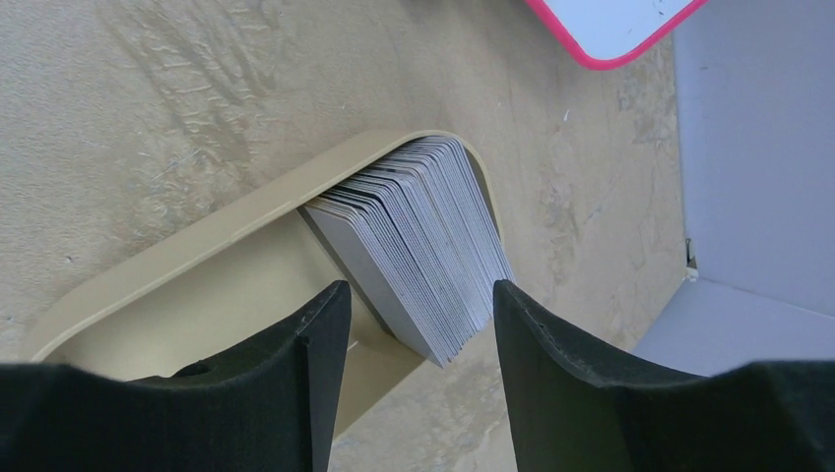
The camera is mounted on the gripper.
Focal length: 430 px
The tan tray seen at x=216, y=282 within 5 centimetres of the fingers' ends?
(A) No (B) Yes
A
